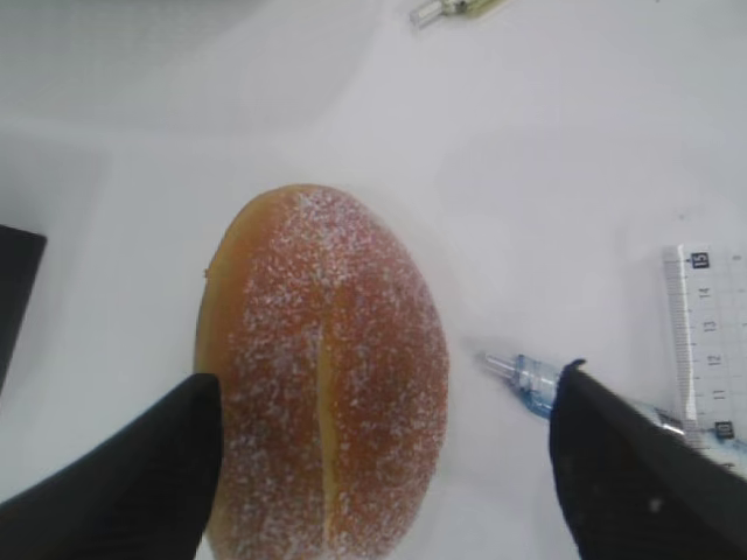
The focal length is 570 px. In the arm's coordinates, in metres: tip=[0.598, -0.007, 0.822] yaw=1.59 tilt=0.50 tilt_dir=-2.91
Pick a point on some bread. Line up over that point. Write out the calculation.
Bread: at (328, 375)
Going straight down, the gripper lands at: (390, 404)
Offset right in the image ≈ -0.013 m
Offset up in the image ≈ 0.007 m
Image right, in the arm's axes = (cos(yaw), sin(yaw)) = (cos(1.59), sin(1.59)) = (-0.019, 1.000)
Image up, in the arm's axes = (-sin(yaw), cos(yaw)) = (-1.000, -0.019)
Move = offset right × image right + offset up × image up = -0.013 × (-0.019, 1.000) + 0.007 × (-1.000, -0.019) = (-0.007, -0.013) m
Goal = tip + move = (0.598, -0.007) + (-0.007, -0.013) = (0.591, -0.020) m
Distance to move = √((-0.007)² + (-0.013)²) = 0.015 m
Lined up before moving (within 0.02 m)? 0.015 < 0.02, so yes
